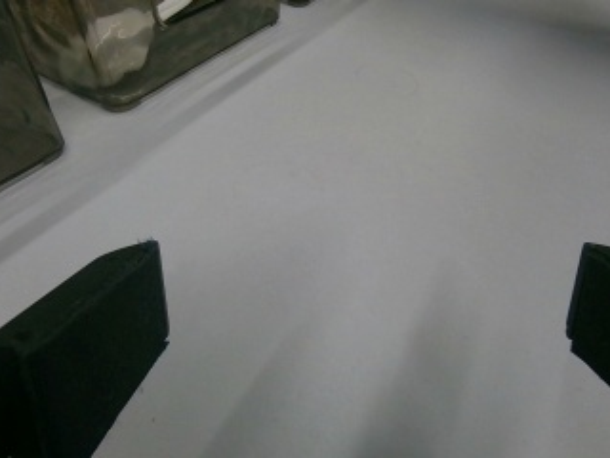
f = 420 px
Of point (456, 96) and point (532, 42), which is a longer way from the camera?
point (532, 42)
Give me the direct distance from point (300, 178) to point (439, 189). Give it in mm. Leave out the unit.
68
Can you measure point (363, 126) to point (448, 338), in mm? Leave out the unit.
124
